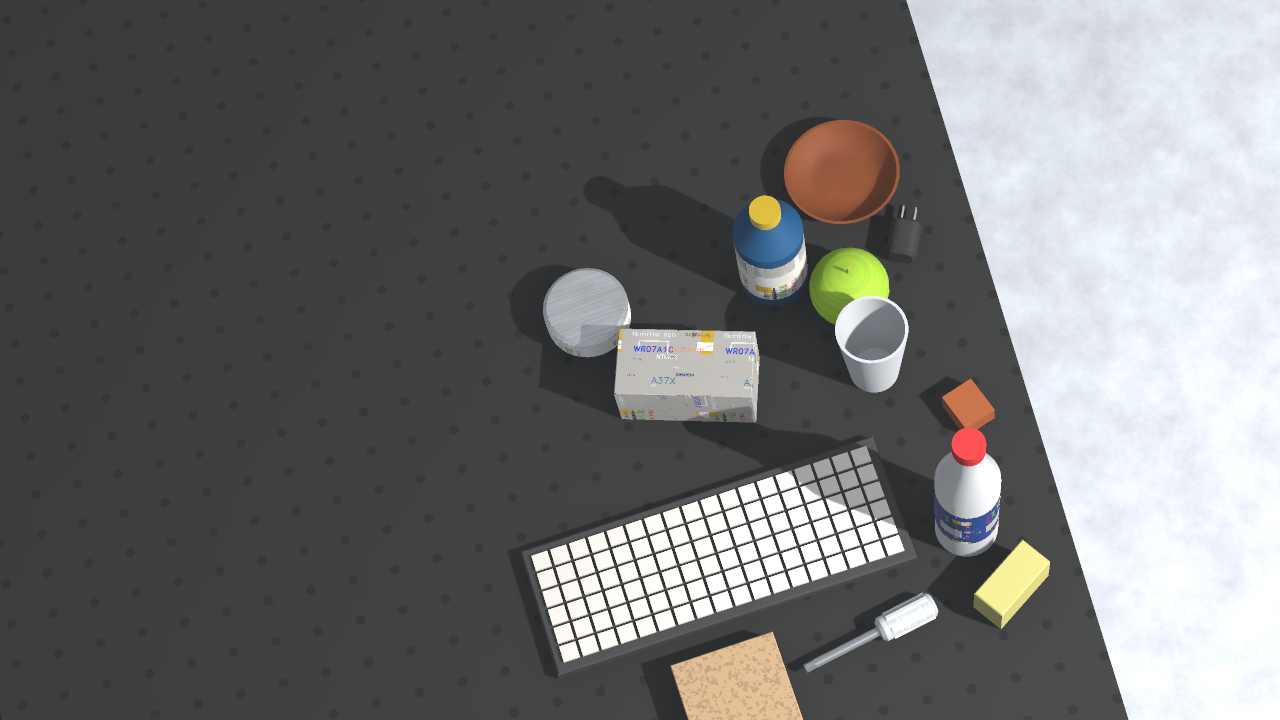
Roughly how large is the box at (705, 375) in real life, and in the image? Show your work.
Actual size ≈ 13.8 cm
Edge pixels: (615, 373), (758, 377)
Apparent size = √((758 − 615)² + (377 − 373)²) = 143 px
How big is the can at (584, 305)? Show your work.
Actual size ≈ 9.0 cm
Edge pixels: (573, 270), (601, 354)
Apparent size = √((601 − 573)² + (354 − 270)²) = 89 px
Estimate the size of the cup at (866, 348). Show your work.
Actual size ≈ 9.1 cm
Edge pixels: (858, 386), (879, 297)
Apparent size = √((879 − 858)² + (386 − 297)²) = 91 px
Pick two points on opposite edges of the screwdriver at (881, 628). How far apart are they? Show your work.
Actual size ≈ 13.5 cm
Edge pixels: (805, 667), (934, 603)
Apparent size = √((934 − 805)² + (667 − 603)²) = 144 px
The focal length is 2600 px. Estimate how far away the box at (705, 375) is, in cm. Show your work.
Depth = focal length × actual size / apparent size = 2600 × 13.8 / 143 = 250.9 cm
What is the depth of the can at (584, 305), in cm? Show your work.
Depth = focal length × actual size / apparent size = 2600 × 9.0 / 89 = 262.9 cm
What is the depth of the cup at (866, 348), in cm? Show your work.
Depth = focal length × actual size / apparent size = 2600 × 9.1 / 91 = 260.0 cm
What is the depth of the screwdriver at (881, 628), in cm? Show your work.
Depth = focal length × actual size / apparent size = 2600 × 13.5 / 144 = 243.8 cm
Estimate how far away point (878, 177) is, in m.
2.622
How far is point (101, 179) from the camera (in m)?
2.723
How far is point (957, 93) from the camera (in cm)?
344.1
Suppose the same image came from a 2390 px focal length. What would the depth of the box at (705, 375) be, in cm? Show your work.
Depth = focal length × actual size / apparent size = 2390 × 13.8 / 143 = 230.6 cm
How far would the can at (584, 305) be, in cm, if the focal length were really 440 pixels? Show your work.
Depth = focal length × actual size / apparent size = 440 × 9.0 / 89 = 44.5 cm
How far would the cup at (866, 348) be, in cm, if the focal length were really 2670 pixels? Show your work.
Depth = focal length × actual size / apparent size = 2670 × 9.1 / 91 = 267.0 cm
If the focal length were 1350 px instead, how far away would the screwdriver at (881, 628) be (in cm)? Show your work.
Depth = focal length × actual size / apparent size = 1350 × 13.5 / 144 = 126.6 cm
